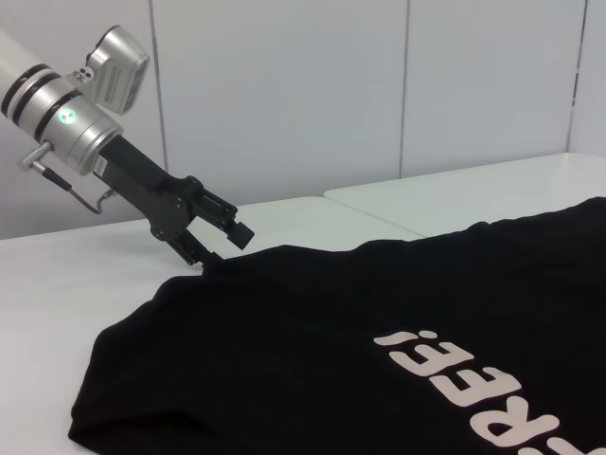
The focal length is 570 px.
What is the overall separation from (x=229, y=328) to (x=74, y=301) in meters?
0.17

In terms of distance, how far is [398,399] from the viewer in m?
0.36

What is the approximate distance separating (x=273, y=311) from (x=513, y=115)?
2.648ft

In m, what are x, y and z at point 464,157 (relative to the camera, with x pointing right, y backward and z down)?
(0.289, -1.070, -0.131)

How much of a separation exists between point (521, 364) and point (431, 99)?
2.234 feet

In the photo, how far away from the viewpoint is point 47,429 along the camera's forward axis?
349 millimetres

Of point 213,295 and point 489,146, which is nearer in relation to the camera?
point 213,295

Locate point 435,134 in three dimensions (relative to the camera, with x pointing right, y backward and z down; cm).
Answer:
(22.5, -102.4, -16.8)

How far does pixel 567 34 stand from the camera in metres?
1.10

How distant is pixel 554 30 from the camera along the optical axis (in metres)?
1.08

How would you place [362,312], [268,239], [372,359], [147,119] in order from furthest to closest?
[147,119], [268,239], [362,312], [372,359]

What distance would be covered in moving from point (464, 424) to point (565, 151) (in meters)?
0.99

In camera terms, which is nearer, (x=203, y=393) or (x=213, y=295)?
(x=203, y=393)

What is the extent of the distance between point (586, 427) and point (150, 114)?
2.169 ft

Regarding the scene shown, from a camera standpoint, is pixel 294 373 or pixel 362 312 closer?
pixel 294 373

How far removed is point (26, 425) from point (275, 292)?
0.705 feet

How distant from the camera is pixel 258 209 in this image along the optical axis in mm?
807

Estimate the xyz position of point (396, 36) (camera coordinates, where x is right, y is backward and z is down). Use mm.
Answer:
(141, -934, -311)

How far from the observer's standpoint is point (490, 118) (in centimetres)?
107.2

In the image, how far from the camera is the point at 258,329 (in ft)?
1.44

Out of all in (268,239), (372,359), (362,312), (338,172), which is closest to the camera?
(372,359)

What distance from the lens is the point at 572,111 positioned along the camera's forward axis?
1.16 metres

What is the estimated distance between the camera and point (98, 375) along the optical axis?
384 millimetres
